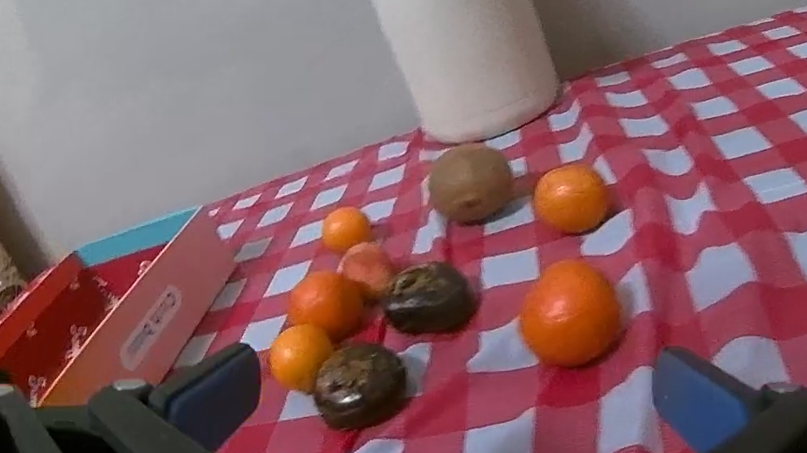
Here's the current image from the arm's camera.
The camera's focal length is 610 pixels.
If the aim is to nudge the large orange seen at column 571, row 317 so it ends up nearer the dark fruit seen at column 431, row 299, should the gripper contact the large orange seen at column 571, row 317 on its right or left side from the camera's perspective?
right
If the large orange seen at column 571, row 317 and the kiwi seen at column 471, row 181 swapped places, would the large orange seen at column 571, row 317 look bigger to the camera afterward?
no
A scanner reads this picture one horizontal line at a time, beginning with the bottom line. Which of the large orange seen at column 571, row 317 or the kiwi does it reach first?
the large orange
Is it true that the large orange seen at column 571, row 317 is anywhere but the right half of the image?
no
